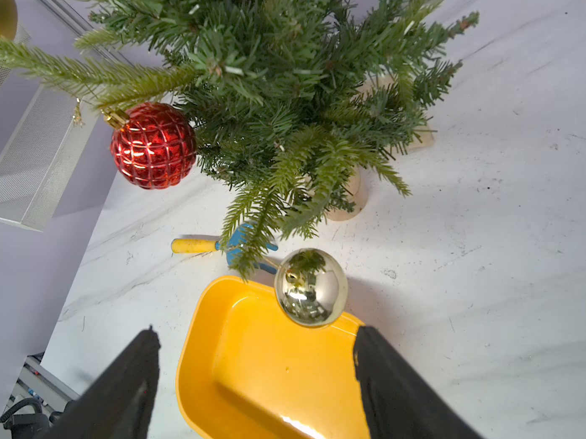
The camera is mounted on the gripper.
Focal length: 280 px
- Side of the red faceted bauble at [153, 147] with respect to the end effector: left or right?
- Left
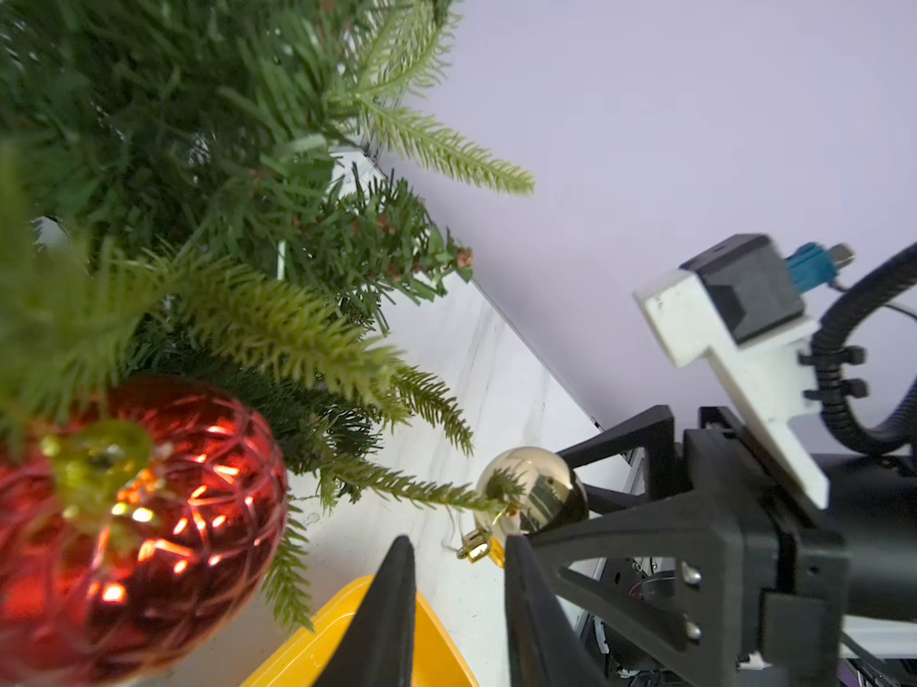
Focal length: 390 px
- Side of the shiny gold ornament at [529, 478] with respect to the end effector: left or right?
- Right
